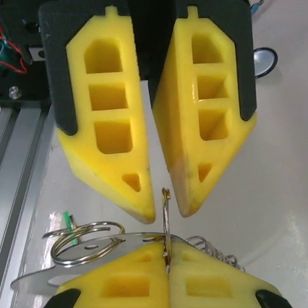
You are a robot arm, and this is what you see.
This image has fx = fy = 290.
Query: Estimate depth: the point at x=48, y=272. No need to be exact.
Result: Approx. 0.20m.
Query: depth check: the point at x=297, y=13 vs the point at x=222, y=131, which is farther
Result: The point at x=297, y=13.
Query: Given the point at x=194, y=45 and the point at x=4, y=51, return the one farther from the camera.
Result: The point at x=4, y=51.
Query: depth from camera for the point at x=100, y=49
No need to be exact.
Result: Approx. 0.09m.
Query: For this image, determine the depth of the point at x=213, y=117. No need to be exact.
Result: Approx. 0.09m.
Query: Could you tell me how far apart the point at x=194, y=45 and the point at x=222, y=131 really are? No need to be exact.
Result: Approx. 0.03m.
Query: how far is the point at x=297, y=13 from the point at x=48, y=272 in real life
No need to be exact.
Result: Approx. 0.49m.
